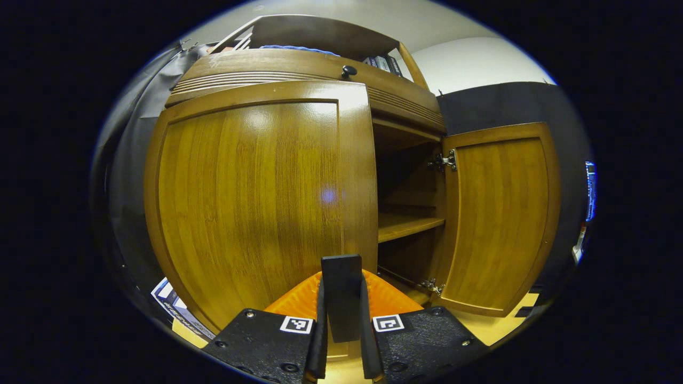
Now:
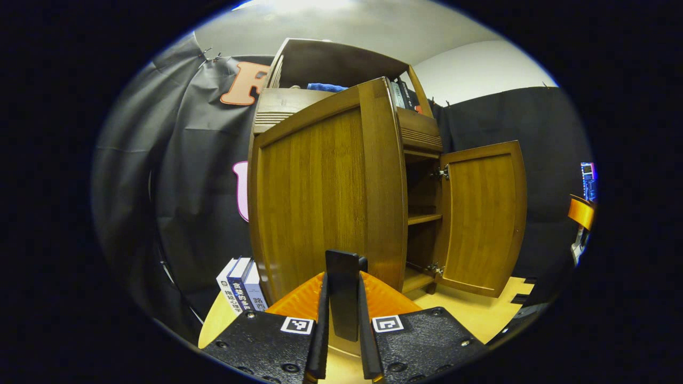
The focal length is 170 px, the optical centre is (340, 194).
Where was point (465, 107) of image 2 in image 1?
[459, 97]
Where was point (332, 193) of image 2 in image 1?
moved
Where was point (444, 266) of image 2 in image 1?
[444, 284]
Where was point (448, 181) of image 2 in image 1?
[455, 172]
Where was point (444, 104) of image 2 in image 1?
[436, 93]
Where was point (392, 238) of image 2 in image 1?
moved
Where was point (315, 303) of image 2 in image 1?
on the gripper
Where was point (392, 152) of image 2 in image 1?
moved
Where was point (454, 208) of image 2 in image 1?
[463, 211]
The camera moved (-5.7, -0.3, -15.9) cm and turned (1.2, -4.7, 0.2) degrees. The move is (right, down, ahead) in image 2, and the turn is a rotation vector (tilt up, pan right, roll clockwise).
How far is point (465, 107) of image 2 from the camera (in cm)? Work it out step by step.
Same point in image 1: (459, 97)
Lens distortion: too large to triangulate
Estimated depth ≈ 82.4 cm
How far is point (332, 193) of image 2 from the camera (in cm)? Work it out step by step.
Same point in image 1: it moved, so can't triangulate
Estimated depth ≈ 17.7 cm
